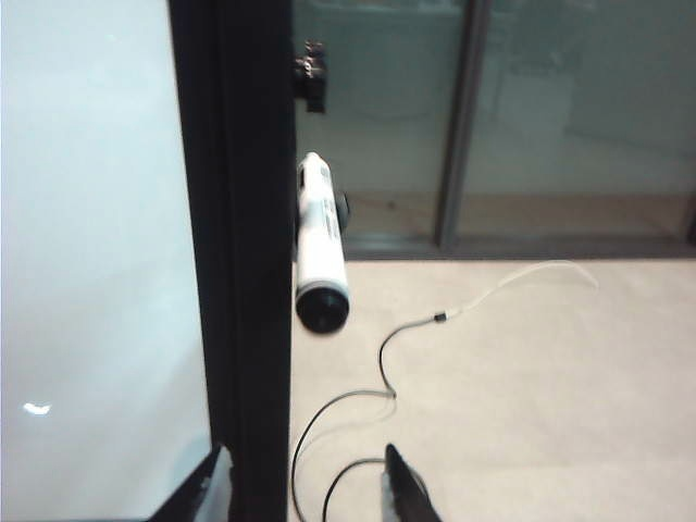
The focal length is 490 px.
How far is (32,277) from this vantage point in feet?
0.62

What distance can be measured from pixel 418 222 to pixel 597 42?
32.02 inches

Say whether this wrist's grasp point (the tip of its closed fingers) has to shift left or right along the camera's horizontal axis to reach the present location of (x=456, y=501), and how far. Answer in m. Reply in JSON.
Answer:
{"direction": "right", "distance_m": 0.227}

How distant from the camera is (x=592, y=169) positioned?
180.1cm

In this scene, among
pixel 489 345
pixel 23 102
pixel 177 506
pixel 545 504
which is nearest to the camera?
pixel 177 506

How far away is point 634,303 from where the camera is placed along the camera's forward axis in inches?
69.98

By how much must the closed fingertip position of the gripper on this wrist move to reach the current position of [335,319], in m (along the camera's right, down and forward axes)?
(0.004, -0.021, 0.042)

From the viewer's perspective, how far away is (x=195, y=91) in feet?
0.51

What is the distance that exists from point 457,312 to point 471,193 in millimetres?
450

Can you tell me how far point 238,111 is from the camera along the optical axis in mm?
152

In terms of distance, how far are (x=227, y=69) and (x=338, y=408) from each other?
3.962 ft

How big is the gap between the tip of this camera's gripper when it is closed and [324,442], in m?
1.15

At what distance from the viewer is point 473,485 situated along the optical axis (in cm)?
110.2

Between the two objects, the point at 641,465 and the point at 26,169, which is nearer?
the point at 26,169

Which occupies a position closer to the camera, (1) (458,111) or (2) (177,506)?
(2) (177,506)

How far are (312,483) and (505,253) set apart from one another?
118.9 centimetres

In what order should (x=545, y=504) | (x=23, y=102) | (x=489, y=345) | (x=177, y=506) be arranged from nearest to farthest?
(x=177, y=506)
(x=23, y=102)
(x=545, y=504)
(x=489, y=345)

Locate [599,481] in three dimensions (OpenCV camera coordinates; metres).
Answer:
(0.563, 0.509, 1.139)

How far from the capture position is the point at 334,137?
1672mm

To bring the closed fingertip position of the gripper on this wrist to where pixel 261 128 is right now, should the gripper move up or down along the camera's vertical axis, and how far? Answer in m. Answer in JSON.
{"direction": "up", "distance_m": 0.078}

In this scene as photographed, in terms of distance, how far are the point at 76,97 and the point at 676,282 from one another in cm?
222.8

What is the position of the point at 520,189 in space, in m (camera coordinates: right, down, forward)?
(0.608, -0.255, 1.816)

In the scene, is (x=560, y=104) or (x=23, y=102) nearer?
(x=23, y=102)

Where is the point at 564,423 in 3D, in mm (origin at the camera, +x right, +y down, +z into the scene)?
(545, 425, 1286)

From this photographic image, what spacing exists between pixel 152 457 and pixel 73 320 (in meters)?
0.08

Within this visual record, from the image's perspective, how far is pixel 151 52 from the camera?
15.6cm

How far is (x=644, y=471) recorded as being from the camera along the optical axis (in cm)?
117.5
